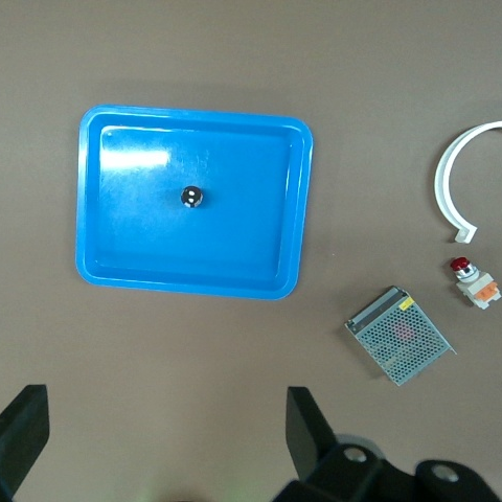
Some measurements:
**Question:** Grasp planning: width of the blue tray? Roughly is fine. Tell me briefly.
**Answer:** Approximately 333 millimeters.

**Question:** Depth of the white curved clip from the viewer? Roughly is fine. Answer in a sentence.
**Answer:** I'd estimate 592 millimeters.

